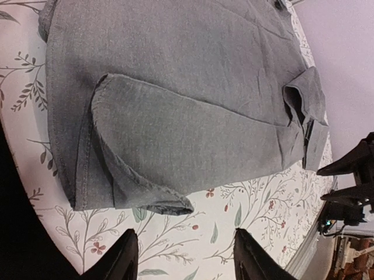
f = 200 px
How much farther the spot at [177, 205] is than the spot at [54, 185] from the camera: 0.037 m.
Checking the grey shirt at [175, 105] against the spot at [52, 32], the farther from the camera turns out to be the grey shirt at [175, 105].
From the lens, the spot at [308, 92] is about 0.353 m away.
